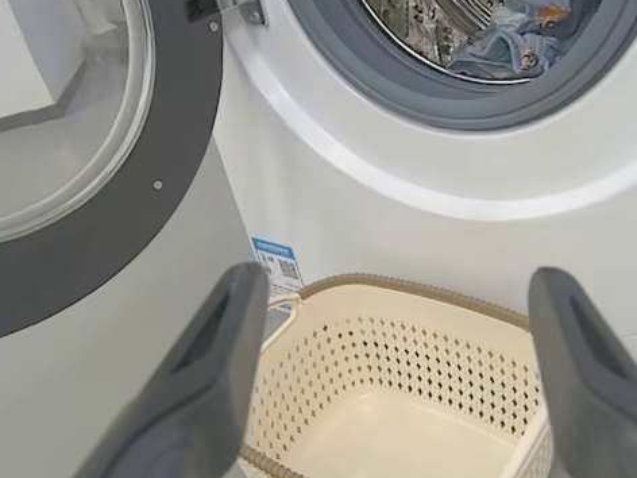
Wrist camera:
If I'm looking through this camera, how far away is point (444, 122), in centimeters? 51.1
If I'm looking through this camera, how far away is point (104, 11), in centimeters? 46.4
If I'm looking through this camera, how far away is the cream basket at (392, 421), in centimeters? 64.0
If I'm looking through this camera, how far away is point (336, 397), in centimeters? 66.1
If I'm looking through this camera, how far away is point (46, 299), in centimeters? 51.9
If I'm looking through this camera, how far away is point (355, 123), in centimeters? 56.2
